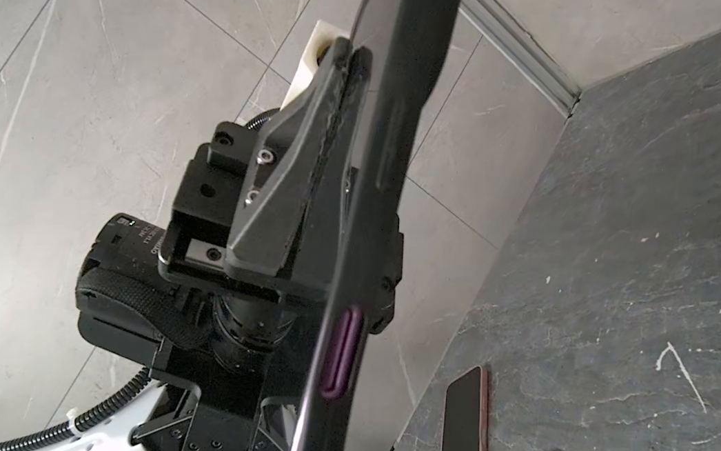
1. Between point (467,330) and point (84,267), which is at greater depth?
point (467,330)
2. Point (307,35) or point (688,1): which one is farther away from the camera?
point (307,35)
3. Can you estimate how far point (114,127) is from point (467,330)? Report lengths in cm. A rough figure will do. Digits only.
55
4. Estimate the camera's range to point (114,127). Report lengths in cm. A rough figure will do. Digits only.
67
